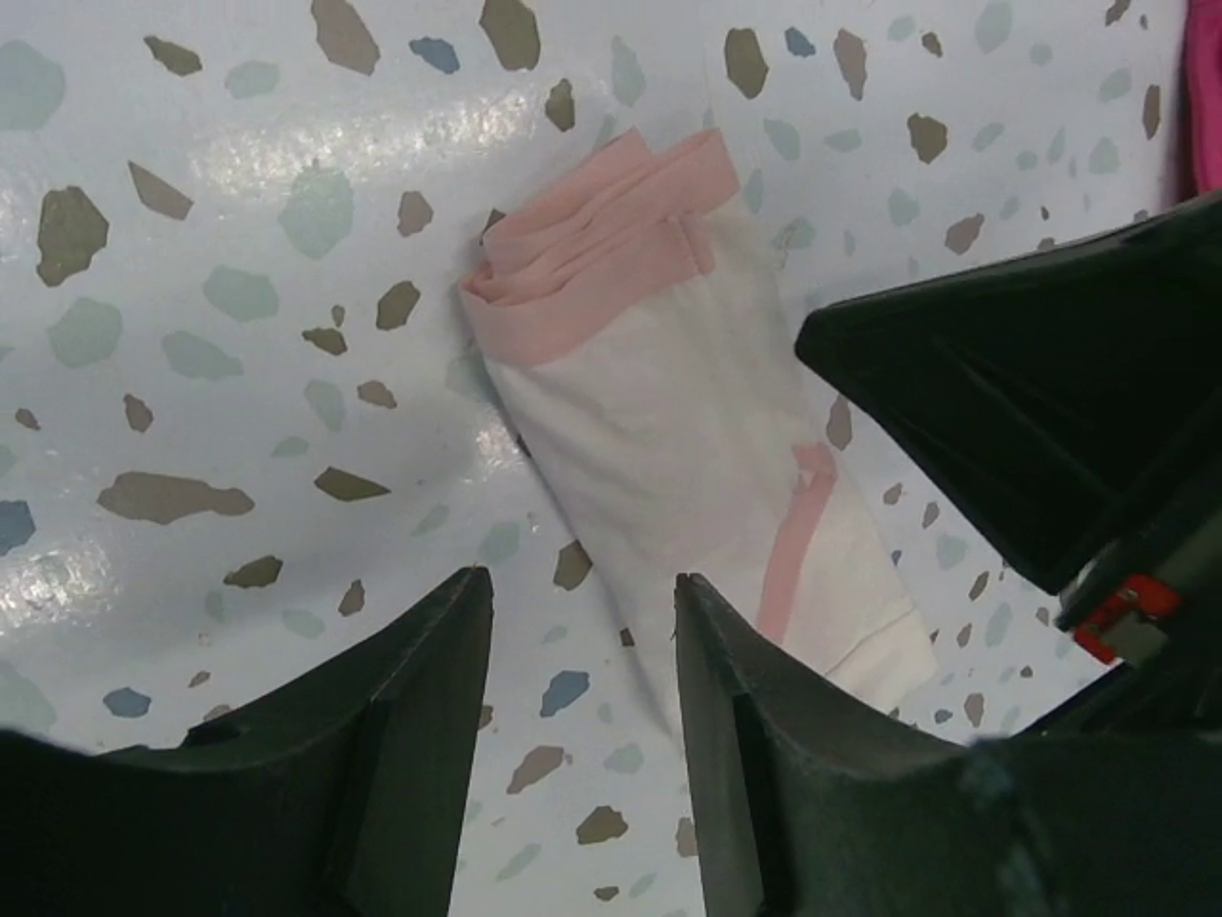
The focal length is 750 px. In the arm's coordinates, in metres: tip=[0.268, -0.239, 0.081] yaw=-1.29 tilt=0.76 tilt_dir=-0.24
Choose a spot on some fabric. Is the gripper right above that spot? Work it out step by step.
Fabric: at (621, 300)
Going straight down, the gripper lands at: (485, 507)
Offset right in the picture ≈ 0.031 m
Offset up in the picture ≈ 0.057 m
Picture right, in the arm's axes = (cos(yaw), sin(yaw)) = (cos(-1.29), sin(-1.29)) = (0.277, -0.961)
Picture up, in the arm's axes = (-sin(yaw), cos(yaw)) = (0.961, 0.277)
Move = offset right · picture right + offset up · picture up = 0.031 · (0.277, -0.961) + 0.057 · (0.961, 0.277) = (0.063, -0.014) m
New position = tip + move = (0.268, -0.239) + (0.063, -0.014) = (0.331, -0.253) m
Length of the move = √(0.063² + (-0.014)²) = 0.065 m
Lined up (within 0.02 m)? 0.065 ≥ 0.02, so no
